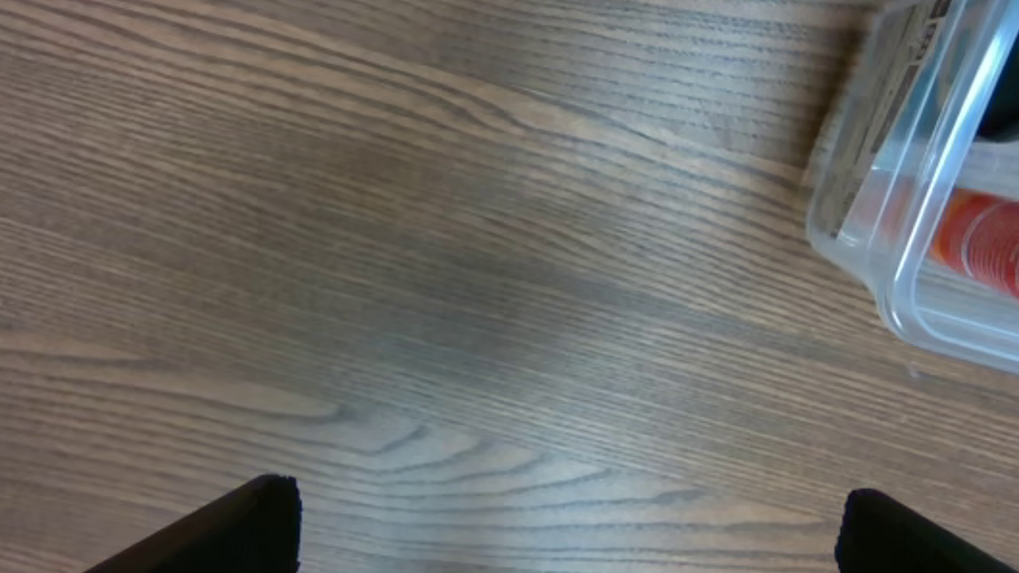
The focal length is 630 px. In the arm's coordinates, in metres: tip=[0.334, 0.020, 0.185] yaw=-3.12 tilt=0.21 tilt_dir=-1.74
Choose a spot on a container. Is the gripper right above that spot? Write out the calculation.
Container: at (900, 152)
Going straight down, the gripper lands at: (548, 258)
Error right in the image ≈ 0.112 m
Error up in the image ≈ 0.051 m
Image right, in the arm's axes = (cos(yaw), sin(yaw)) = (cos(-3.12), sin(-3.12)) = (-1.000, -0.022)
Image up, in the arm's axes = (-sin(yaw), cos(yaw)) = (0.022, -1.000)
Move = error right · image right + error up · image up = 0.112 · (-1.000, -0.022) + 0.051 · (0.022, -1.000) = (-0.111, -0.053) m
Goal = tip + move = (0.334, 0.020) + (-0.111, -0.053) = (0.223, -0.033) m
Distance to move = √((-0.111)² + (-0.053)²) = 0.123 m
Lined up (within 0.02 m)? 0.123 ≥ 0.02, so no
